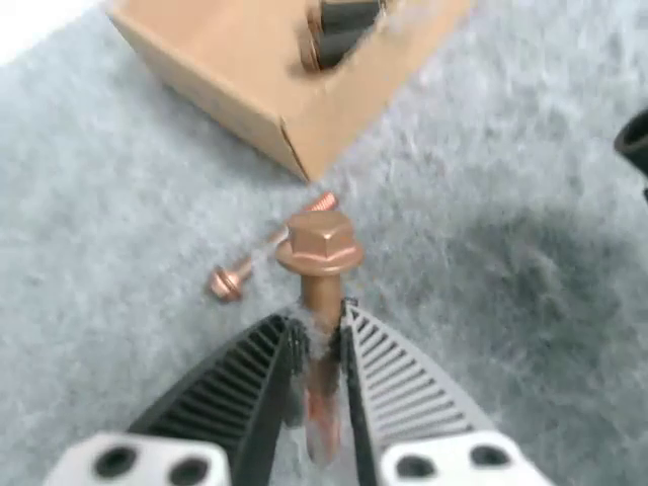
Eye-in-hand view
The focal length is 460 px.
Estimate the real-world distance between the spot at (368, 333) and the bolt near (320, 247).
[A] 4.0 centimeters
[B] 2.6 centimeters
B

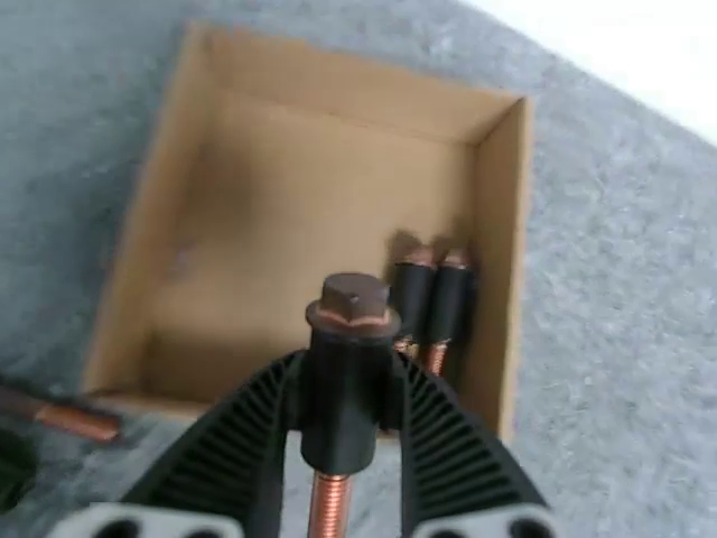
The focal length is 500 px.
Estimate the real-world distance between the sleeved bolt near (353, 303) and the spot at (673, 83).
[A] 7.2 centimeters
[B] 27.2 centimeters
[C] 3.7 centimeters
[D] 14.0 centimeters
B

